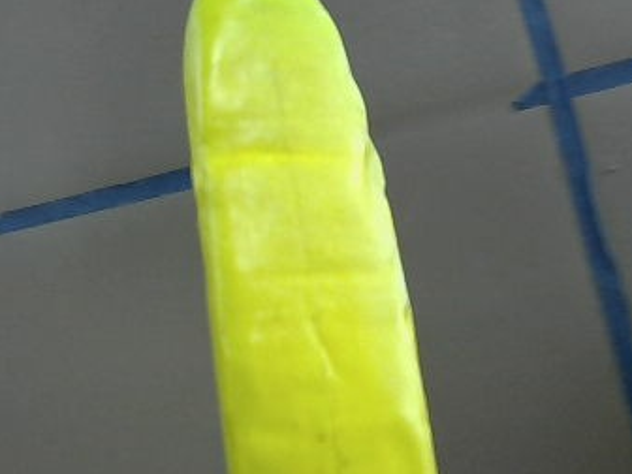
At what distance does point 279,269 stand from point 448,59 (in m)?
0.247

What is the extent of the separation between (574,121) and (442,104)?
5.3 centimetres

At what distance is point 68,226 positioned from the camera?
1.305 feet

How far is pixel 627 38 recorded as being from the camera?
0.355 m

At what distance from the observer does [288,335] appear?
14.2 cm

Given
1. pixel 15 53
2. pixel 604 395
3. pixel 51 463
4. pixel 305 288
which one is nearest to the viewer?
pixel 305 288

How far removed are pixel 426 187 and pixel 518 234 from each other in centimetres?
4.2

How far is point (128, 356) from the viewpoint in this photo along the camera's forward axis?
1.259 feet

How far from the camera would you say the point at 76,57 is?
408mm

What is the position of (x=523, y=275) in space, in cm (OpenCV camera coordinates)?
(8.3, 1.5, 35.3)

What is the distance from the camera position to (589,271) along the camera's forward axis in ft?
1.141

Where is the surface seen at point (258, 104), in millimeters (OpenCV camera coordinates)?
(-10, -24, 153)

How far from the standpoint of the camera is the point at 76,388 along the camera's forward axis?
38.7 cm

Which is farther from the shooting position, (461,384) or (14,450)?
(14,450)

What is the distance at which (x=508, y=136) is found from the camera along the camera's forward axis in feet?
1.183

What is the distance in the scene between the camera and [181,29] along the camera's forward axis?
398 millimetres

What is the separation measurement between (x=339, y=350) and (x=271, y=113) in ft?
0.141

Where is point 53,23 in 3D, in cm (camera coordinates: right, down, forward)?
(-12.8, -10.4, 41.2)

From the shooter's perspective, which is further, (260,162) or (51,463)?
(51,463)

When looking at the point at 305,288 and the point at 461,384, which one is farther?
the point at 461,384

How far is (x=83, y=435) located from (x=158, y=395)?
0.039 meters

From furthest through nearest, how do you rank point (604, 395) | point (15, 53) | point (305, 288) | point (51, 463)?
point (15, 53) → point (51, 463) → point (604, 395) → point (305, 288)
